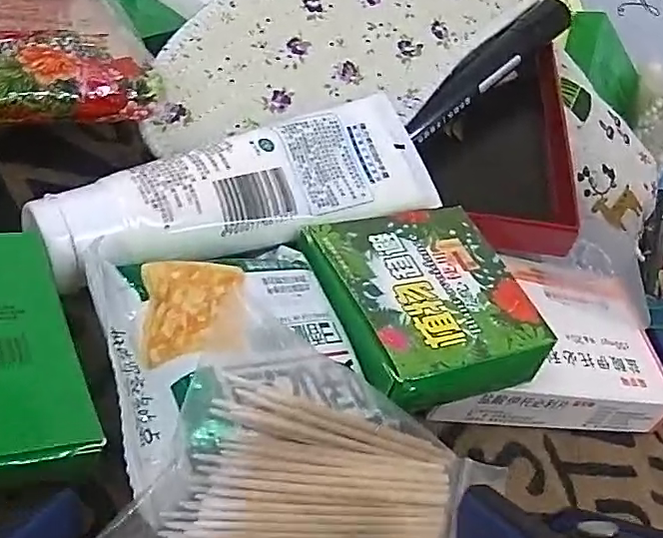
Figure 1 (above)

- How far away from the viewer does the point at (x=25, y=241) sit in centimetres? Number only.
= 16.5
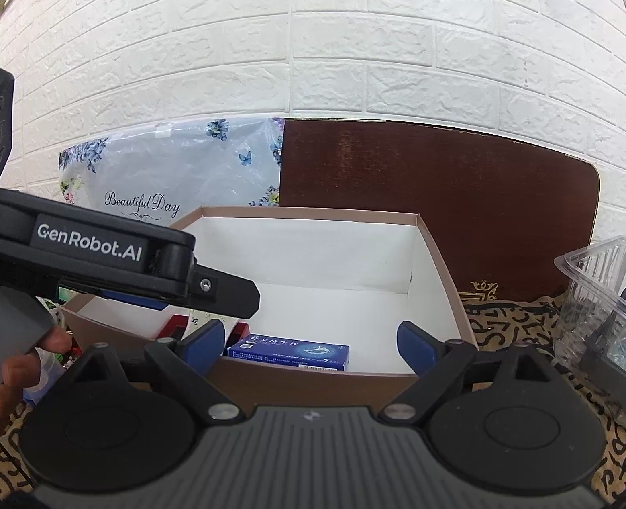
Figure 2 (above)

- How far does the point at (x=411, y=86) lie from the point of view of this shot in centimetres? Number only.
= 33.9
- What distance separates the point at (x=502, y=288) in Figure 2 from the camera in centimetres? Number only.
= 38.3
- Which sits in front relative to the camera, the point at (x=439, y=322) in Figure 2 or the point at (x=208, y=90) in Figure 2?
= point at (x=439, y=322) in Figure 2
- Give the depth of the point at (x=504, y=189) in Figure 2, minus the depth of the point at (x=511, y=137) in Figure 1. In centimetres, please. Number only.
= 4.8
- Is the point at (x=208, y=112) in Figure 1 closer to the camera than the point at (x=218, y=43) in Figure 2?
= yes
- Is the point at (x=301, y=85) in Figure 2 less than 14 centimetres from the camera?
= no
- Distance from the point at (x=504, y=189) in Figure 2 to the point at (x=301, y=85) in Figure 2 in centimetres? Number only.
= 30.6
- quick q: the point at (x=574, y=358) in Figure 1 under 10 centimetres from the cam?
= no
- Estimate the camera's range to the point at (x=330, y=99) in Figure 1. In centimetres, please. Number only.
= 25.1
